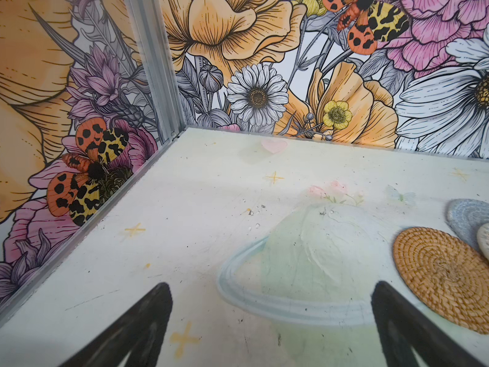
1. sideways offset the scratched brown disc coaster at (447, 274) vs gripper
right 0.186 m
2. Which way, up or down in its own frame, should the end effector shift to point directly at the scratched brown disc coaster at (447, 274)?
down
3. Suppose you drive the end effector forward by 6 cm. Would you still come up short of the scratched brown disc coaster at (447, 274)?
yes
